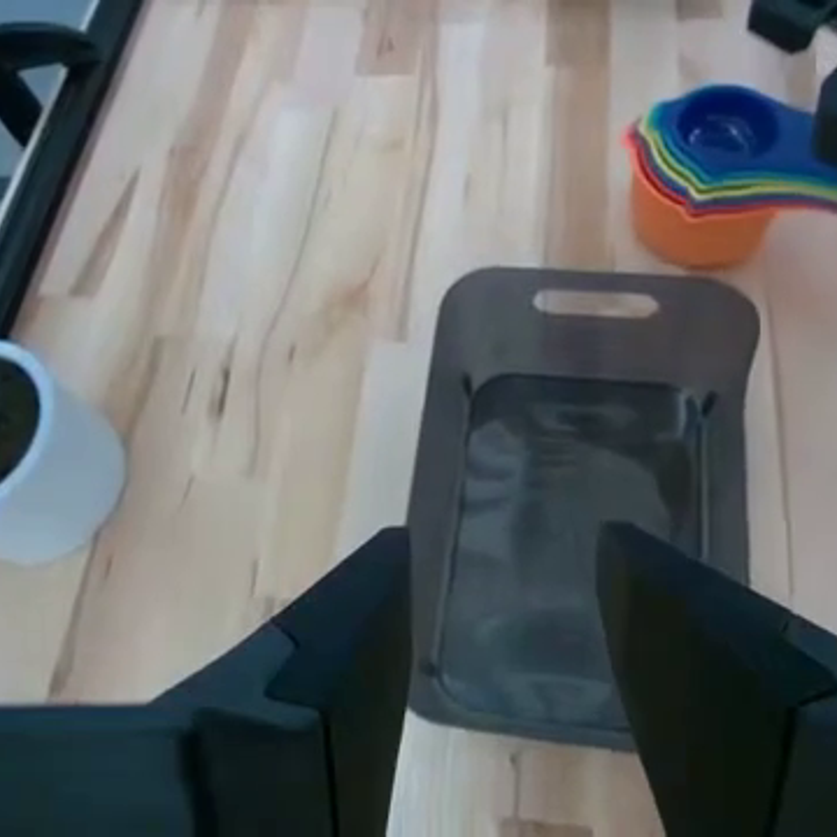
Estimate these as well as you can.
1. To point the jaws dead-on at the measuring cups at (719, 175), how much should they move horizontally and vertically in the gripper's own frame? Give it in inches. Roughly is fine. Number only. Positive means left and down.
-5, -2
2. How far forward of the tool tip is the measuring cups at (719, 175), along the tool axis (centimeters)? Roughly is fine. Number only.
30
